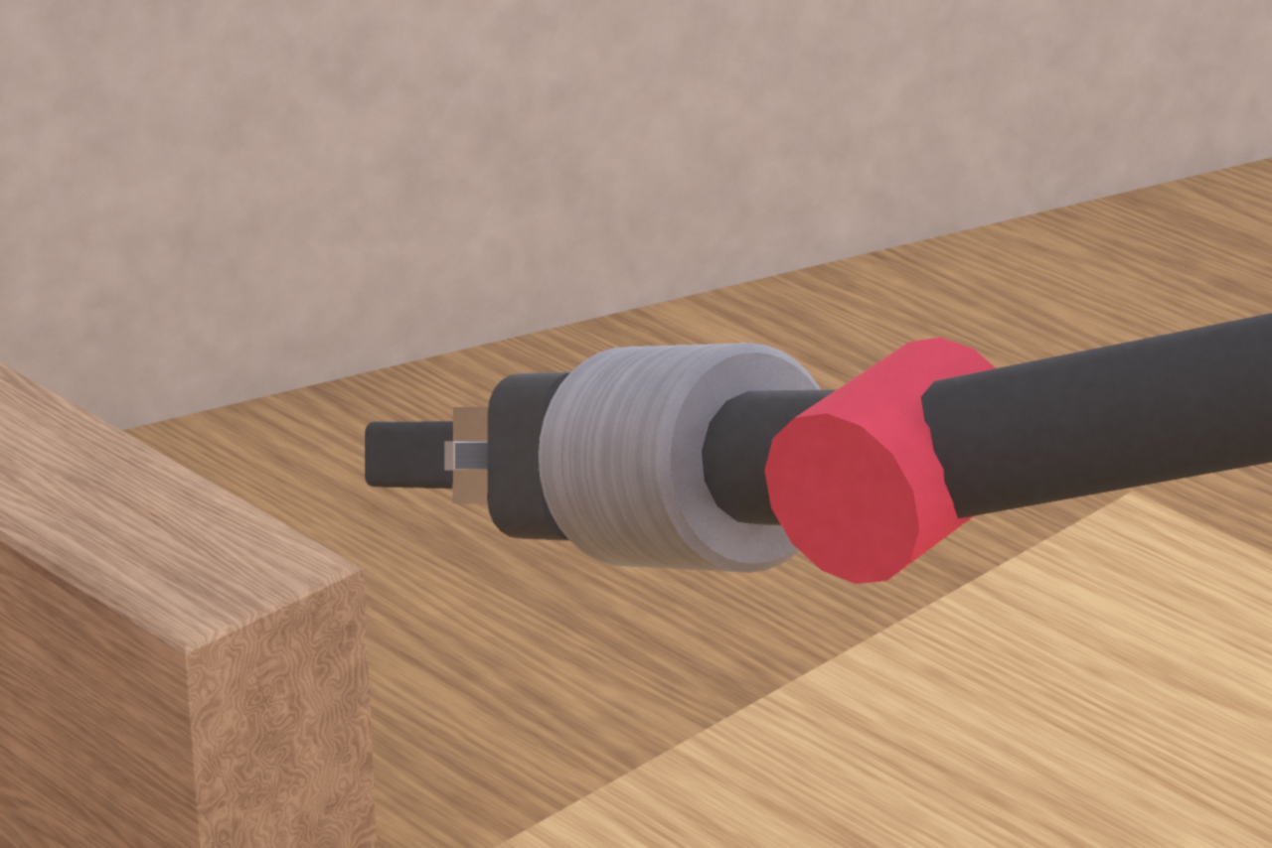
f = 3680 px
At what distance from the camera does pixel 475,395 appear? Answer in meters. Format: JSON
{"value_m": 3.72}
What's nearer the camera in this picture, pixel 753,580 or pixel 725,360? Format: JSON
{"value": "pixel 725,360"}
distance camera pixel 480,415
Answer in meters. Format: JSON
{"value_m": 1.25}
